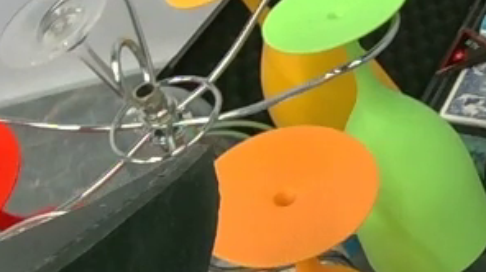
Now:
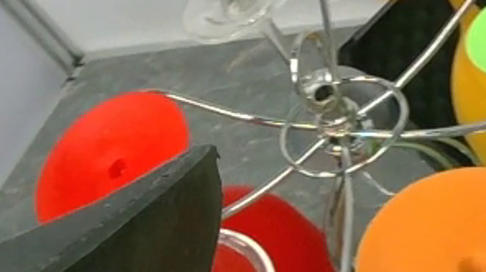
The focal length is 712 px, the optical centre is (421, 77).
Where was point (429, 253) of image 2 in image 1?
[249, 193]
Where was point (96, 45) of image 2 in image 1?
out of view
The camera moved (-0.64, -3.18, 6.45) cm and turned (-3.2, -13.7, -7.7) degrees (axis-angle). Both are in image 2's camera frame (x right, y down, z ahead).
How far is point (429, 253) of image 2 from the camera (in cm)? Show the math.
In image 1: (249, 193)
Lens distortion: small
With the camera's turn undone = (249, 193) rotated by (3.2, 13.7, 7.7) degrees = (412, 138)
Parallax in y = 138 - 253 = -115 px
Pixels from centre = 138 - 77 = 61 px
Depth = (focal length * move down - pixels from centre * move ahead) / parallax = (712 * (-3.18) - 61 * 6.45) / (-115) = (-2264.16 - 393.45) / (-115) = -2657.61 / (-115) = 23.1 cm
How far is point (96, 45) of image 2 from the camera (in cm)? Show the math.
In image 1: out of view, so can't triangulate
Estimated depth ≈ 107.7 cm
